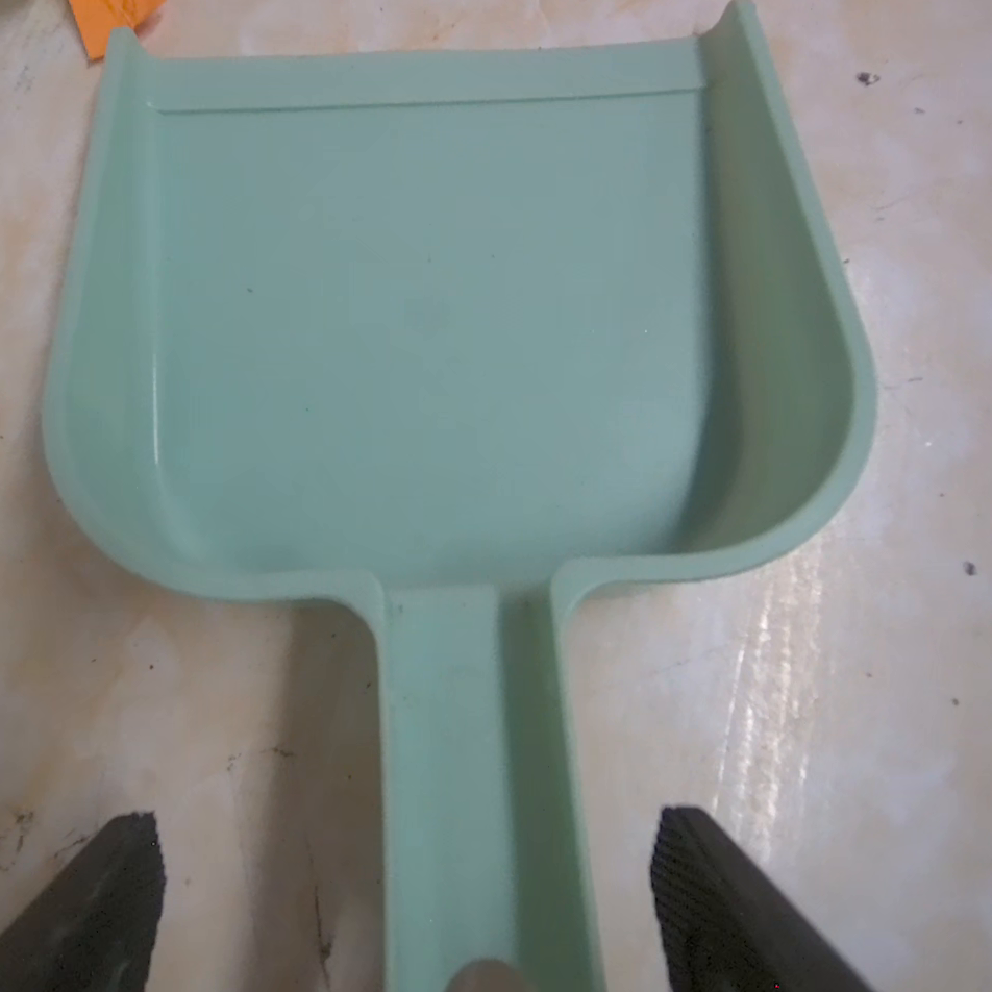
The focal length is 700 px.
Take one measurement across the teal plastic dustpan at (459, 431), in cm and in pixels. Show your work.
True span ≈ 17.0 cm
Endpoints: (442, 53), (484, 956)
Apparent span = sqrt((484 - 442)^2 + (956 - 53)^2) = 904 px
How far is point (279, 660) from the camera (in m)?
0.134
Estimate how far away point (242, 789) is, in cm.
12.8
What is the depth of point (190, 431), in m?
0.147
